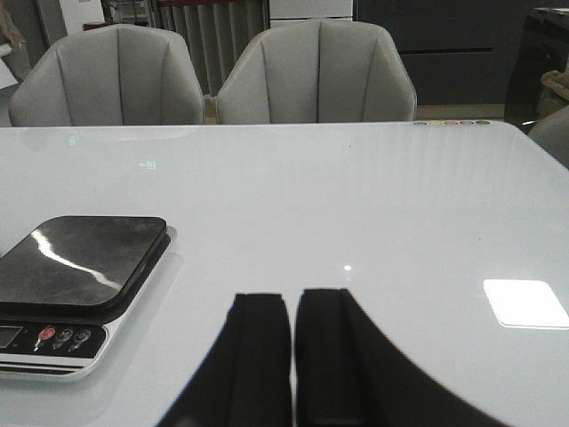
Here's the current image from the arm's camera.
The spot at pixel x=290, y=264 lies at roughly 44 cm from the camera.
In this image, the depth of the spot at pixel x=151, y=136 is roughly 85 cm.
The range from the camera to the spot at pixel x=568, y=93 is 136 cm.
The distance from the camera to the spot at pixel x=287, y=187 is 61 cm.
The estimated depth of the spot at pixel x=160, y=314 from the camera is 38 cm.
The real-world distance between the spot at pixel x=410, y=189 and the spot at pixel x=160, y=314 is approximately 36 cm.
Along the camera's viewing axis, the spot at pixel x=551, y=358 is 32 cm out.
